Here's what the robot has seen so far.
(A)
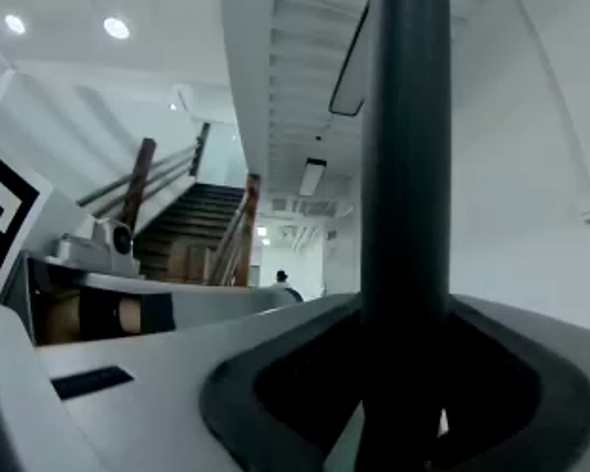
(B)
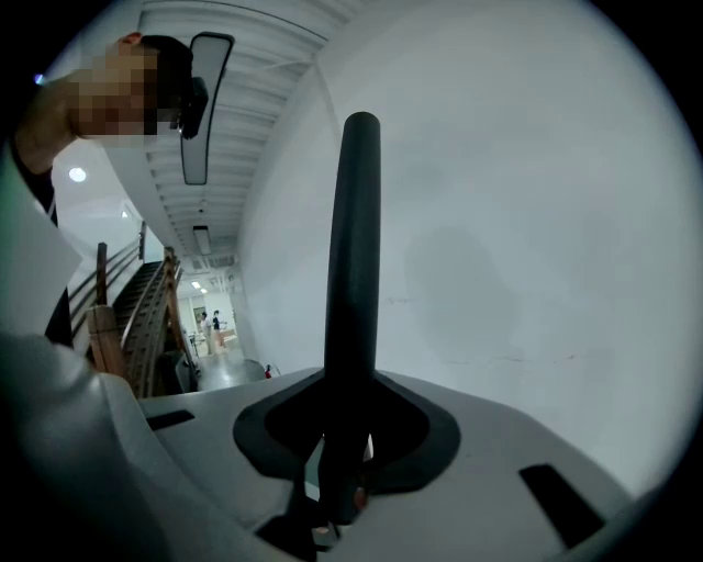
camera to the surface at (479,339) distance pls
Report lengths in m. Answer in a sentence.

From the viewpoint of this photo, the surface at (479,339) is 0.28 m away.

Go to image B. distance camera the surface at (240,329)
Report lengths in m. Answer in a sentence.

Looking through the camera, the surface at (240,329) is about 3.08 m away.

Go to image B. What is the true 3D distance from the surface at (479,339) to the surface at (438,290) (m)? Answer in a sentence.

The surface at (479,339) and the surface at (438,290) are 0.13 m apart.

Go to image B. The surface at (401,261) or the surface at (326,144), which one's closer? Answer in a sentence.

Comparing how far the surface at (326,144) and the surface at (401,261) are from the camera, the nearer is the surface at (401,261).

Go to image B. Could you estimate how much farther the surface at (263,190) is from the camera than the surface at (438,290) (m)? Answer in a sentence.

Depth-wise, the surface at (263,190) exceeds the surface at (438,290) by 0.92 m.

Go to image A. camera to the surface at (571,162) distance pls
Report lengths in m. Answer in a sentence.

Along the camera's viewing axis, the surface at (571,162) is 0.62 m out.

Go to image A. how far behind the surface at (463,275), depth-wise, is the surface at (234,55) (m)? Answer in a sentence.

The extra depth of the surface at (234,55) over the surface at (463,275) is 0.35 m.

